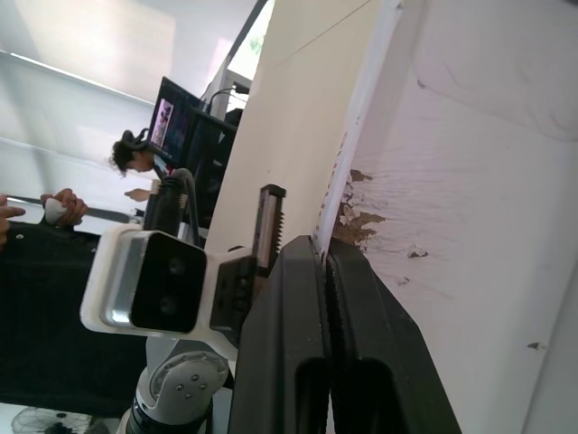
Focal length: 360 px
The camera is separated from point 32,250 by 0.912 meters.
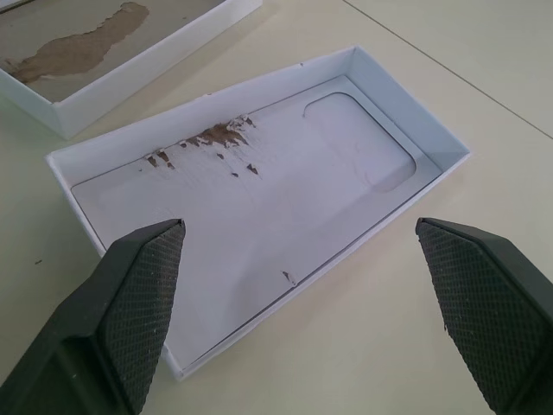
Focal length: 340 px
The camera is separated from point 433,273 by 0.096 meters.
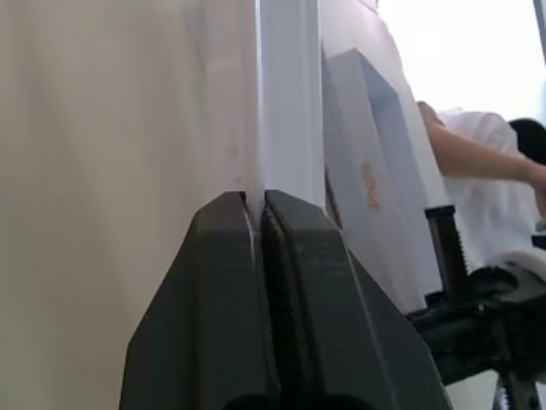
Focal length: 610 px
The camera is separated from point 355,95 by 0.399 meters.
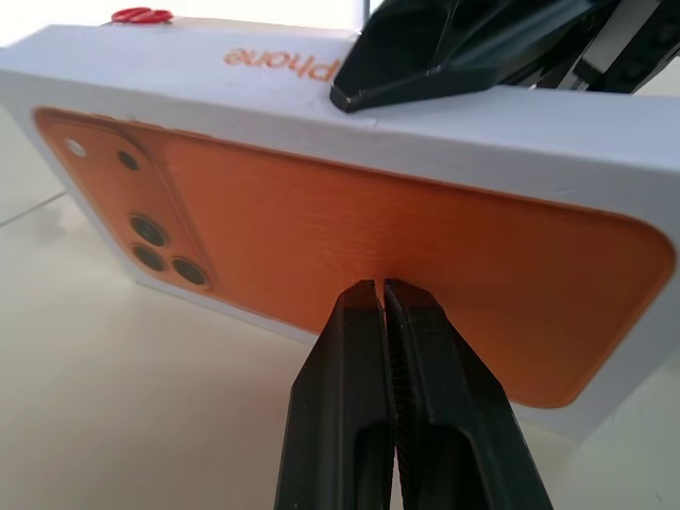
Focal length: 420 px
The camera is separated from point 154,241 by 0.148 meters.
